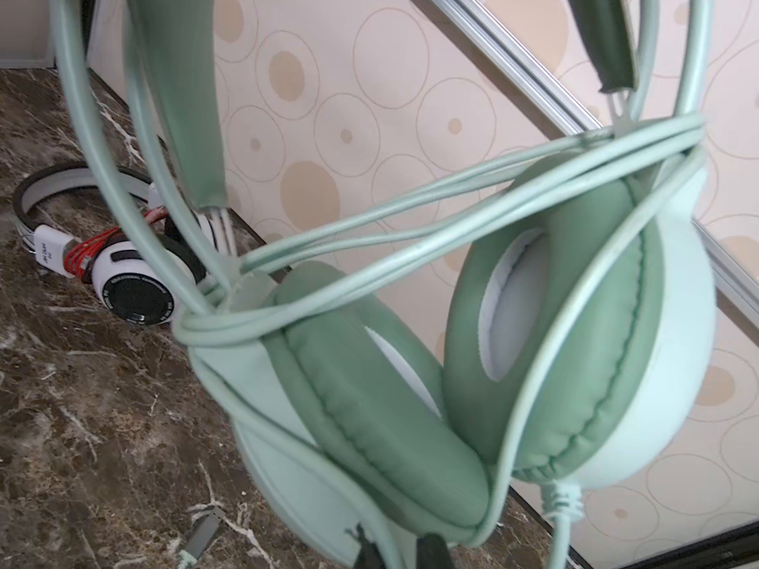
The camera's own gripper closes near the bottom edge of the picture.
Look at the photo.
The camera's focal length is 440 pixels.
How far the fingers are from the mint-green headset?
~5.7 centimetres
